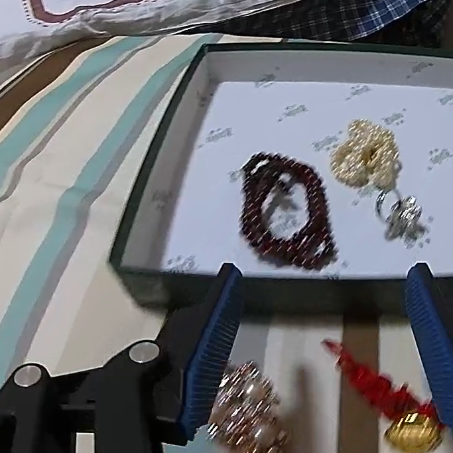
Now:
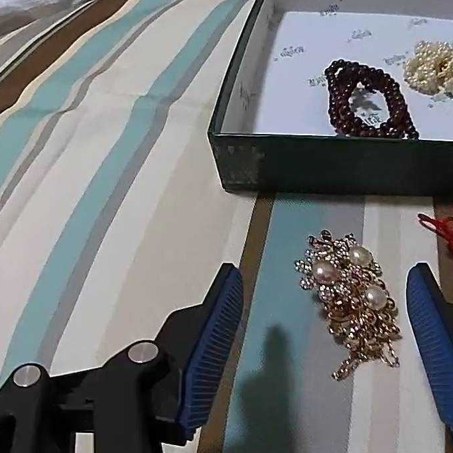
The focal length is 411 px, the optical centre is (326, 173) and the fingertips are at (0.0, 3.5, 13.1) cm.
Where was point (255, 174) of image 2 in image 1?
[161, 295]
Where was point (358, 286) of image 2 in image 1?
[247, 425]
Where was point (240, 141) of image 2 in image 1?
[139, 274]
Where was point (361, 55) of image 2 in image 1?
[288, 141]
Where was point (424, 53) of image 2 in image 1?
[355, 137]
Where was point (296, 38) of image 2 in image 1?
[225, 116]
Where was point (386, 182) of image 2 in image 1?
[289, 308]
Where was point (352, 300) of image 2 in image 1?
[239, 439]
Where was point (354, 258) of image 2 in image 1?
[246, 394]
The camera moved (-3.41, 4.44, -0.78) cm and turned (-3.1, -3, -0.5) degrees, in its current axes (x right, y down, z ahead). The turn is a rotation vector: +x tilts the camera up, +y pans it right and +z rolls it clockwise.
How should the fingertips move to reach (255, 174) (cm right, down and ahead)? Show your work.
In image 1: (161, 295)
Lens distortion: too large to triangulate
Depth ≈ 17.8 cm
Right of the camera = (x - centre x) × depth / focal length = (255 - 326) × 17.8 / 411 = -3.1 cm
Down from the camera = (y - centre y) × depth / focal length = (174 - 173) × 17.8 / 411 = 0.0 cm
Offset = (right, down, depth) - fingertips = (-3.1, 0.0, 17.8) - (0.0, 3.5, 13.1) = (-3.1, -3.5, 4.7) cm
Would closing now pinch that exact spot? no
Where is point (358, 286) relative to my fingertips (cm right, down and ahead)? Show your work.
In image 1: (247, 425)
Lens distortion: too large to triangulate
Depth ≈ 14.5 cm
Right of the camera = (x - centre x) × depth / focal length = (358 - 326) × 14.5 / 411 = 1.1 cm
Down from the camera = (y - centre y) × depth / focal length = (286 - 173) × 14.5 / 411 = 4.0 cm
Offset = (right, down, depth) - fingertips = (1.1, 4.0, 14.5) - (0.0, 3.5, 13.1) = (1.1, 0.5, 1.4) cm
Would closing now pinch that exact spot? maybe
